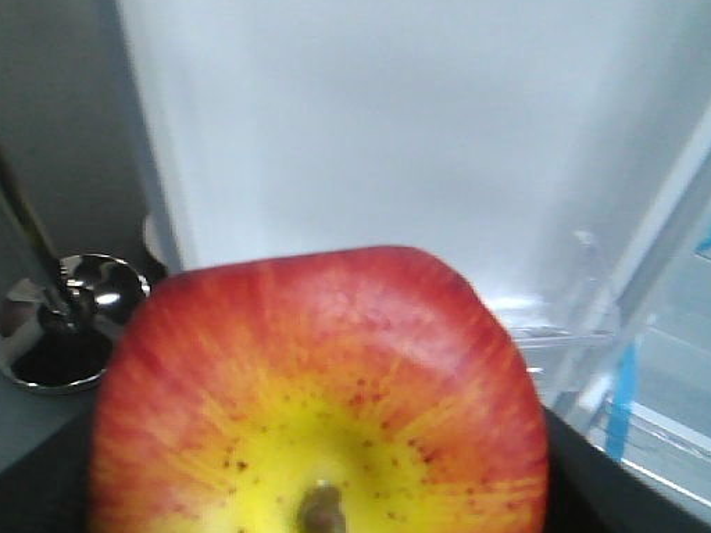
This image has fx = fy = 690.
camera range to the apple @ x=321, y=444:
9 centimeters.
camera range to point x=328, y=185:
45 centimeters.
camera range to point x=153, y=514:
8 centimeters.
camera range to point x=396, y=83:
39 centimeters.
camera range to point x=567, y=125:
43 centimeters.
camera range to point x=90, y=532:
7 centimeters.
